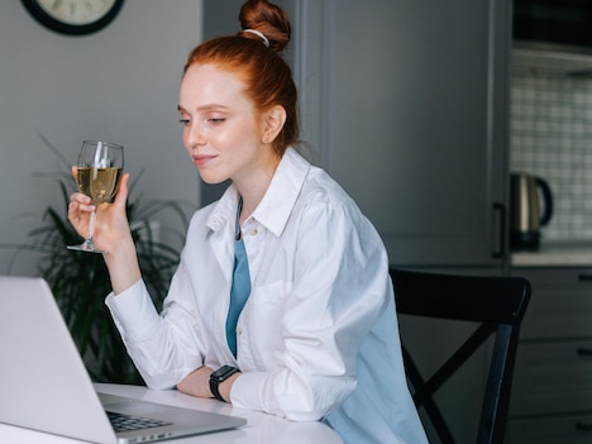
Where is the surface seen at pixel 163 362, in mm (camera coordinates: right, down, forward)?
(-228, 242, 1739)

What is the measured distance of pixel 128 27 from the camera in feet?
11.0

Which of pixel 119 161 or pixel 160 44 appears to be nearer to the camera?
pixel 119 161

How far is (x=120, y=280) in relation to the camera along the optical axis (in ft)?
5.60

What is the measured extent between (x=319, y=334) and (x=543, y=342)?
80.7 inches

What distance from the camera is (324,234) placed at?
1621mm

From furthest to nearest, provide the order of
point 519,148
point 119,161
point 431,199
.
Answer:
1. point 519,148
2. point 431,199
3. point 119,161

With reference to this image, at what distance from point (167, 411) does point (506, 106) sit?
83.0 inches

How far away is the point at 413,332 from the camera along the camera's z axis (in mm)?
3128

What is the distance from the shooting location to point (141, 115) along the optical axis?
3.38m

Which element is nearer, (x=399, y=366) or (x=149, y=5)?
(x=399, y=366)

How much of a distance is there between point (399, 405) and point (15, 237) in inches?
72.1

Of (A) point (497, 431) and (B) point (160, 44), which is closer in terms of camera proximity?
(A) point (497, 431)

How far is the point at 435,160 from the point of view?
3169 mm

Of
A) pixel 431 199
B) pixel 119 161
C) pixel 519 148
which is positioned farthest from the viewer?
pixel 519 148

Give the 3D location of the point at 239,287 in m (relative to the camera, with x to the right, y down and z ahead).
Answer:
(-0.10, 0.12, 1.78)

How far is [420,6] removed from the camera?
3137mm

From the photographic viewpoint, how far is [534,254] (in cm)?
330

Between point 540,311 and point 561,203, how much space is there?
96 cm

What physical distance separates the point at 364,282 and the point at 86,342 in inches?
59.2

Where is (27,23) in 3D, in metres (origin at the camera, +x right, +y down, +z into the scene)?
(-0.85, -0.63, 3.20)

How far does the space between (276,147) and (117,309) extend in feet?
1.35

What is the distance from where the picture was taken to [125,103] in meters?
3.35
